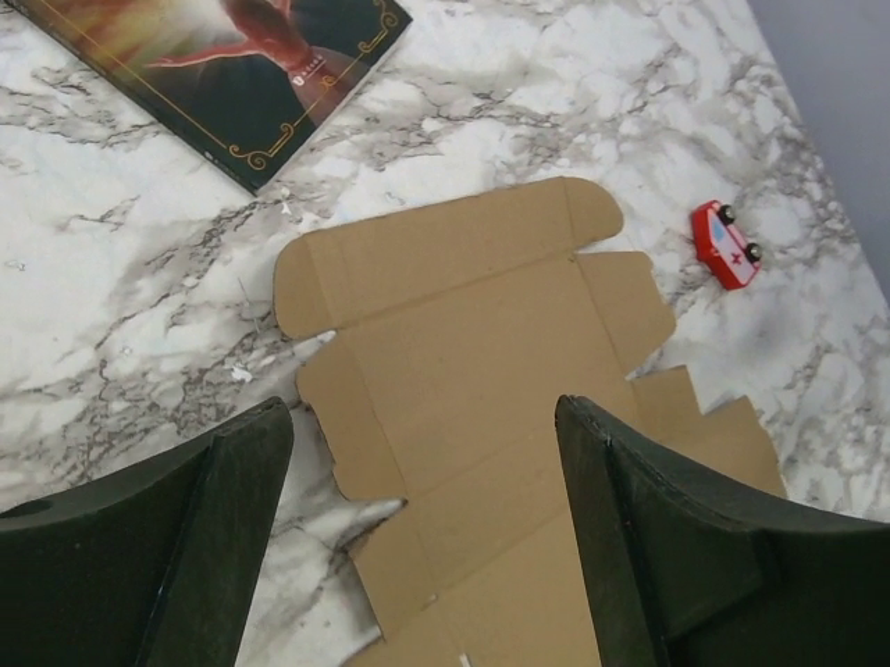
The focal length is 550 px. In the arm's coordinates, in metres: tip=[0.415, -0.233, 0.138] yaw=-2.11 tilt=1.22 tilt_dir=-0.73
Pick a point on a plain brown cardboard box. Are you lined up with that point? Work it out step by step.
Plain brown cardboard box: pixel (467, 313)
Where the gripper would land if lowered vertically: (307, 449)
Gap right in the picture ~ 0.085 m
Gap up in the picture ~ 0.080 m
Picture right, in the arm's axes = (cos(yaw), sin(yaw)) = (cos(-2.11), sin(-2.11)) = (-0.513, -0.858)
Picture up, in the arm's axes = (-sin(yaw), cos(yaw)) = (0.858, -0.513)
Move = gap right * picture right + gap up * picture up = 0.085 * (-0.513, -0.858) + 0.080 * (0.858, -0.513) = (0.025, -0.114) m
Target = tip + move = (0.415, -0.233) + (0.025, -0.114) = (0.440, -0.347) m
Distance to move = sqrt(0.025**2 + (-0.114)**2) = 0.117 m
Lined up (within 0.02 m)? 0.117 >= 0.02, so no
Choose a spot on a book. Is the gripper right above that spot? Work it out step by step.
Book: pixel (242, 75)
Where the gripper would land if lowered vertically: (307, 449)
Gap right in the picture ~ -0.050 m
Gap up in the picture ~ 0.175 m
Picture right, in the arm's axes = (cos(yaw), sin(yaw)) = (cos(-2.11), sin(-2.11)) = (-0.513, -0.858)
Picture up, in the arm's axes = (-sin(yaw), cos(yaw)) = (0.858, -0.513)
Move = gap right * picture right + gap up * picture up = -0.050 * (-0.513, -0.858) + 0.175 * (0.858, -0.513) = (0.176, -0.047) m
Target = tip + move = (0.415, -0.233) + (0.176, -0.047) = (0.591, -0.280) m
Distance to move = sqrt(0.176**2 + (-0.047)**2) = 0.182 m
Lined up (within 0.02 m)? 0.182 >= 0.02, so no
